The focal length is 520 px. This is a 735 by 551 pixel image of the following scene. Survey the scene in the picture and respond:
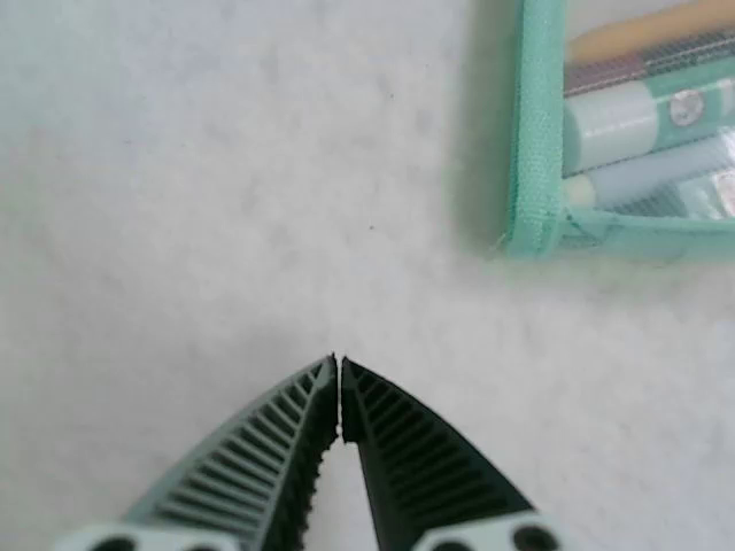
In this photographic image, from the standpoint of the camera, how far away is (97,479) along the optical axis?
0.477 ft

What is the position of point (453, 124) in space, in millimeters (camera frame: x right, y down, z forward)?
(28, -50, 172)

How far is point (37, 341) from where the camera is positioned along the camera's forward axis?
15.4 centimetres

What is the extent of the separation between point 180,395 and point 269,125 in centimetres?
9.0

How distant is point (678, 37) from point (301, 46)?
4.86 inches

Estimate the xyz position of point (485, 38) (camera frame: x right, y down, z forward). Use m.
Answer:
(0.040, -0.082, 0.178)

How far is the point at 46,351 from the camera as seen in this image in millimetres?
153

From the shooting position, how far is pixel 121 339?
155 millimetres

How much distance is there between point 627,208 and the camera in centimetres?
15.5

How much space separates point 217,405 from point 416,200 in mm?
87

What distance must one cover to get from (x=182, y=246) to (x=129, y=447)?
0.061 metres

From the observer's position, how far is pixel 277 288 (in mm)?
160

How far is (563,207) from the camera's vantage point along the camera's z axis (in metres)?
0.153

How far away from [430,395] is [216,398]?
62mm

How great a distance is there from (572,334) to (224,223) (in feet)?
0.371

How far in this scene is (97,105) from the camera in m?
0.174

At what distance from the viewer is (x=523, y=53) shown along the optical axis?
6.51 inches

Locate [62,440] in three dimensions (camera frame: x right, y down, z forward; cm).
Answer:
(-8.7, 4.6, 14.8)
